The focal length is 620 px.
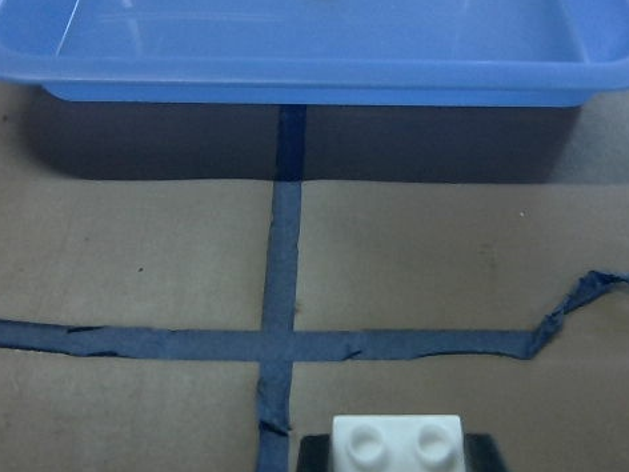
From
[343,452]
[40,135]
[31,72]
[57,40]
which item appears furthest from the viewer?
[57,40]

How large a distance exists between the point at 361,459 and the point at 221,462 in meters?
0.05

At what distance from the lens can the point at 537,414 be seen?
17.3 cm

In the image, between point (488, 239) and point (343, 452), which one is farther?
point (488, 239)

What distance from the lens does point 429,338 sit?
0.19 m

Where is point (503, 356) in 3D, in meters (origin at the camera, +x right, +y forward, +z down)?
(0.058, 0.184, 0.037)

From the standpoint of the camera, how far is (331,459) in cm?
13.7

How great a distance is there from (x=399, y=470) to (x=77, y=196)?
0.15 metres

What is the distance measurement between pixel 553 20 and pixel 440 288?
0.502 feet

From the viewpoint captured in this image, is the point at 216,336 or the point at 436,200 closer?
the point at 216,336

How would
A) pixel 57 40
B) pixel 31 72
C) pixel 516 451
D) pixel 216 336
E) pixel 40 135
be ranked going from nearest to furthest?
pixel 516 451 < pixel 216 336 < pixel 31 72 < pixel 40 135 < pixel 57 40

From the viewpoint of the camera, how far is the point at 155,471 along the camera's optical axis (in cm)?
16.9

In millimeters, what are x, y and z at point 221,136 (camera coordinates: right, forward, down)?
(-35, 239, -38)

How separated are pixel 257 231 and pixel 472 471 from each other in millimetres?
112

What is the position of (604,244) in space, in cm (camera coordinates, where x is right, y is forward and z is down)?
(10.0, 20.6, 0.3)

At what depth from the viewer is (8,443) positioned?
6.90 inches

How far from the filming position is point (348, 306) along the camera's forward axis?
0.642 feet

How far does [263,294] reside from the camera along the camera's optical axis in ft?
0.66

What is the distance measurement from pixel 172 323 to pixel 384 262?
71mm

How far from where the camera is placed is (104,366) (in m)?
0.19

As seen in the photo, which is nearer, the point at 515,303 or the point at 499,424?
the point at 499,424

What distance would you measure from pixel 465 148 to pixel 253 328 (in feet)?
0.35

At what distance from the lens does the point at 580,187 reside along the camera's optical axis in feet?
0.72
